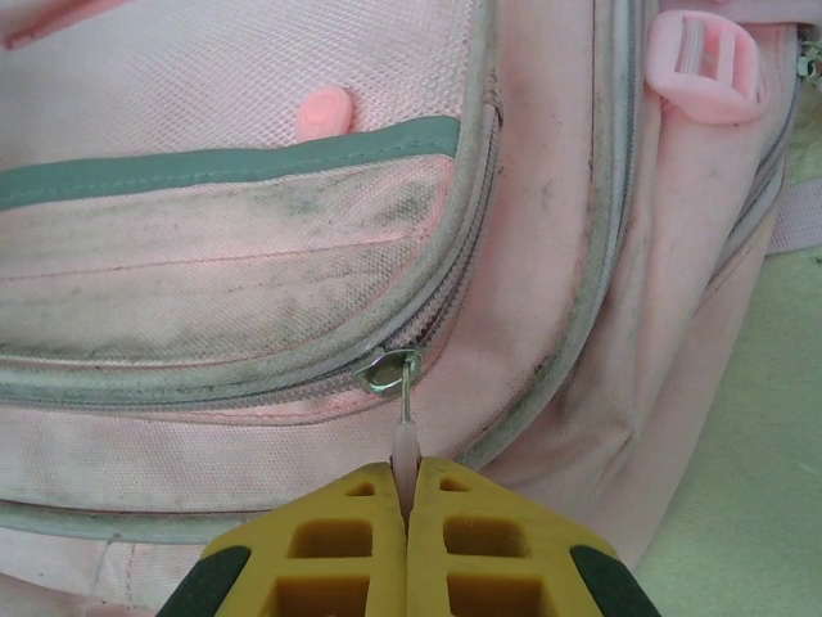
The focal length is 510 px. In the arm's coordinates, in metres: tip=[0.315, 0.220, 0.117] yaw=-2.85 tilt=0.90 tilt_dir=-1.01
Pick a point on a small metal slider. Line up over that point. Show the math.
Small metal slider: pixel (387, 374)
Where the gripper would land: (411, 487)
Offset right in the picture ≈ -0.005 m
Offset up in the picture ≈ 0.021 m
Picture right, in the arm's axes = (cos(yaw), sin(yaw)) = (cos(-2.85), sin(-2.85)) = (-0.958, -0.287)
Picture up, in the arm's axes = (-sin(yaw), cos(yaw)) = (0.287, -0.958)
Move = offset right × picture right + offset up × picture up = -0.005 × (-0.958, -0.287) + 0.021 × (0.287, -0.958) = (0.011, -0.019) m
New position = tip + move = (0.315, 0.220) + (0.011, -0.019) = (0.326, 0.201) m
Distance to move = √(0.011² + (-0.019)²) = 0.022 m
Already lined up (within 0.02 m)? 0.022 ≥ 0.02, so no
